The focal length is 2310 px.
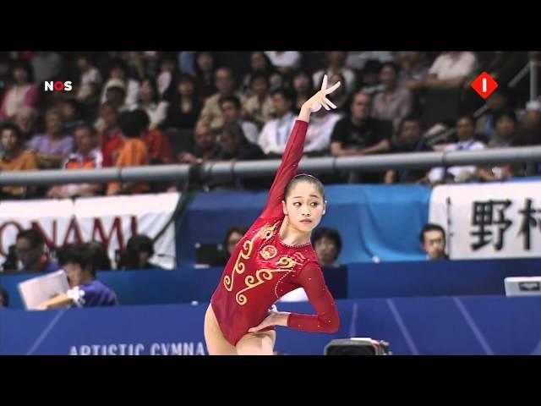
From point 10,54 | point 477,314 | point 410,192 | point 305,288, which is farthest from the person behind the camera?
point 10,54

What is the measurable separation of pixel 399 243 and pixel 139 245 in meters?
2.09

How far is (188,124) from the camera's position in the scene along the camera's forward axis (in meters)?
21.2

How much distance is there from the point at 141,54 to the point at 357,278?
23.3 feet

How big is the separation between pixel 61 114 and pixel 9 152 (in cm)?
91

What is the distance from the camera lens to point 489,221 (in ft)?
56.1

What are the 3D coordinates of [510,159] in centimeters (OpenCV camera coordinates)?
(175, -32, 1683)

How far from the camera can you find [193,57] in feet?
74.1

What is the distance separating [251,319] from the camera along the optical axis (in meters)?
11.5

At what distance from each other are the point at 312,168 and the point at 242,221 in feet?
2.95

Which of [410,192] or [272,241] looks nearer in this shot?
[272,241]

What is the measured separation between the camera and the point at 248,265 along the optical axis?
11.7 metres

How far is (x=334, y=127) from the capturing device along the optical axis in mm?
19656

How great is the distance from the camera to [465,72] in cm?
1980

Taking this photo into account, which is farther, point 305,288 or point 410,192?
point 410,192

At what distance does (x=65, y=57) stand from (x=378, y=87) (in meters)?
3.28

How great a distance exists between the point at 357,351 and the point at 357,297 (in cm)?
310

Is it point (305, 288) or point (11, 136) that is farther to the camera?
point (11, 136)

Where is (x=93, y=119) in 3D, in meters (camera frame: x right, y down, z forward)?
(-1.62, -0.76, 21.16)

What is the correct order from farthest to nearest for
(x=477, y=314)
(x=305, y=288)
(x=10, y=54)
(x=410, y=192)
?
(x=10, y=54) → (x=410, y=192) → (x=477, y=314) → (x=305, y=288)

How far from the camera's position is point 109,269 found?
58.8 ft

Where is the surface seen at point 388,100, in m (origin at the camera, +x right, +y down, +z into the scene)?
(1.02, -0.89, 20.08)

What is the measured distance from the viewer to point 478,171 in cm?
1827
